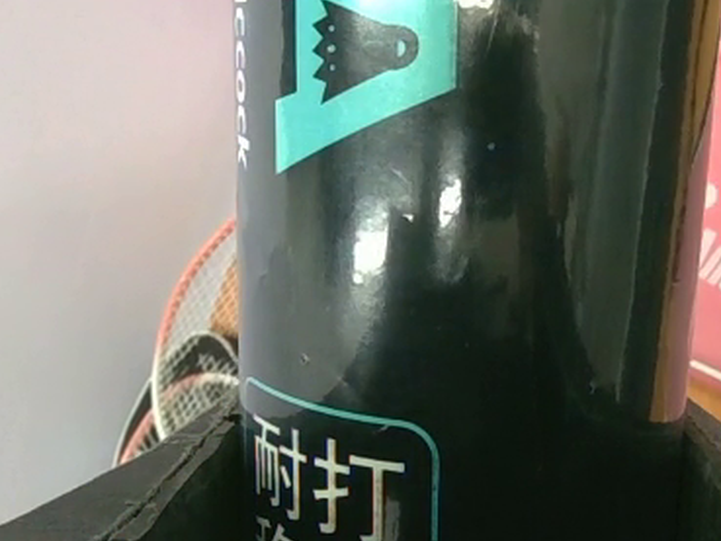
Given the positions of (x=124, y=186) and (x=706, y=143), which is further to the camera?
(x=124, y=186)

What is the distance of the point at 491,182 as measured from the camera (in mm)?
86

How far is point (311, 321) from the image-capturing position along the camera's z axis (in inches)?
3.72

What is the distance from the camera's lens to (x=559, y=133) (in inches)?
3.36

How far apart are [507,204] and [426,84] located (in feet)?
0.047

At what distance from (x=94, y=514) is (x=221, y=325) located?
593 mm

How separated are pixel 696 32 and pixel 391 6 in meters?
0.035

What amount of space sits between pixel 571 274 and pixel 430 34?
0.029 m

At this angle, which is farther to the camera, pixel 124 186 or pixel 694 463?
pixel 124 186

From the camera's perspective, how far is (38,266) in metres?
0.697

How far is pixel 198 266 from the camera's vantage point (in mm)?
701

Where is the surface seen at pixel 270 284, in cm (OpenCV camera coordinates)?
(-1.0, 0.2, 9.9)

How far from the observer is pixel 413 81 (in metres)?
0.086

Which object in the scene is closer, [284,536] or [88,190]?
[284,536]

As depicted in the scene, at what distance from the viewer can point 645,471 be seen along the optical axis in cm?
9.8

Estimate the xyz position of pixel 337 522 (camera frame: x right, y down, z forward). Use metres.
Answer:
(-0.002, 0.029, 0.096)

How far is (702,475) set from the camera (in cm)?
10.4

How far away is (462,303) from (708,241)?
259 mm

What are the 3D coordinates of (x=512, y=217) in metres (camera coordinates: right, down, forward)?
(0.016, -0.005, 0.086)

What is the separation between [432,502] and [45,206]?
65.7 cm

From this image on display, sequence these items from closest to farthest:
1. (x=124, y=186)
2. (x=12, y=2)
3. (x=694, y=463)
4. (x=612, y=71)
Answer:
(x=612, y=71), (x=694, y=463), (x=12, y=2), (x=124, y=186)

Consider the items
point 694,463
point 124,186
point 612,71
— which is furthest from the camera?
point 124,186

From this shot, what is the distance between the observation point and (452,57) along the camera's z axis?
0.085 meters
